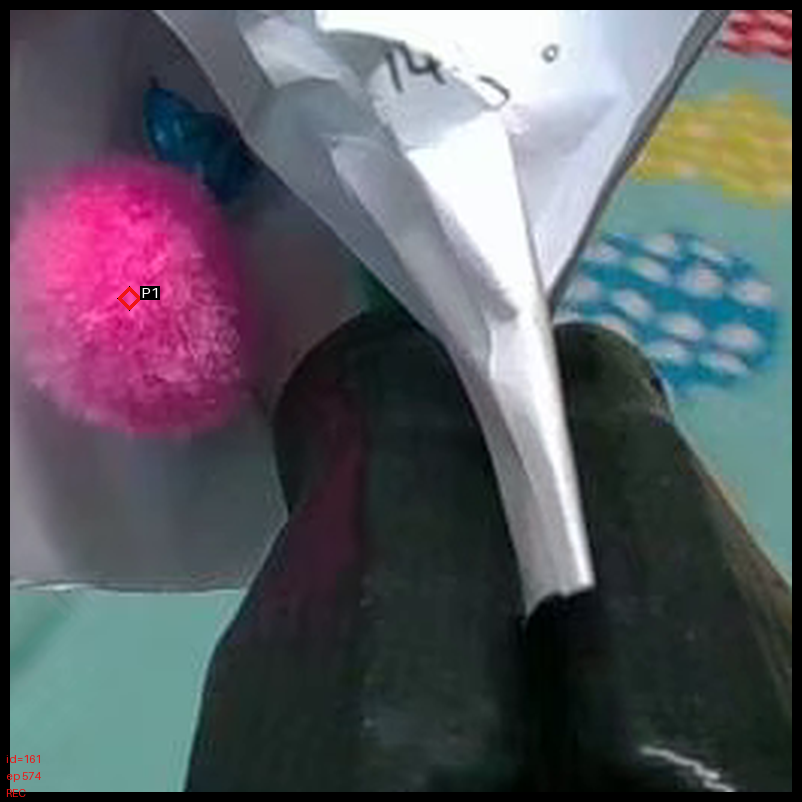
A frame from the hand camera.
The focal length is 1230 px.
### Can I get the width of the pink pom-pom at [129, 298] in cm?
1.8

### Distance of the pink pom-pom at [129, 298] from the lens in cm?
9.6

